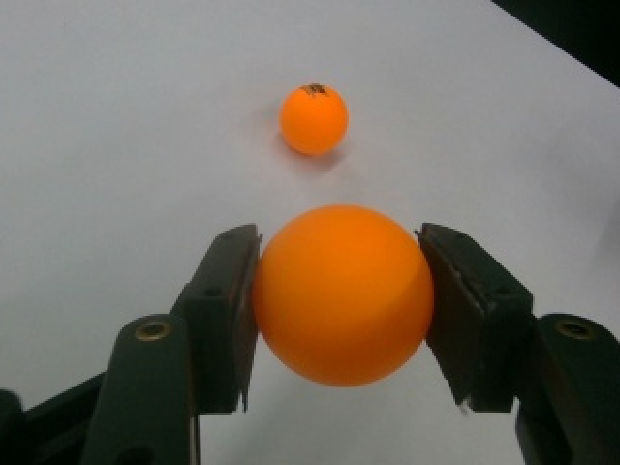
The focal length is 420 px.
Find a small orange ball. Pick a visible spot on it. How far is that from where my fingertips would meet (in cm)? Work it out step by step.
Where the fingertips would meet: pixel (334, 260), depth: about 11.4 cm
Small orange ball: pixel (343, 293), depth: about 7.0 cm
Forward = object depth - fingertip depth = 7.0 - 11.4 = -4.4 cm
Right of the fingertips: about -0.2 cm
Down from the fingertips: about 0.3 cm
Straight-line distance = sqrt(forward^2 + right^2 + down^2) = sqrt((-4.4)^2 + (-0.2)^2 + 0.3^2) = 4.4 cm
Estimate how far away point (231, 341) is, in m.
0.07
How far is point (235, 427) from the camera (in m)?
0.17
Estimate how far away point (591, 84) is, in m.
0.41
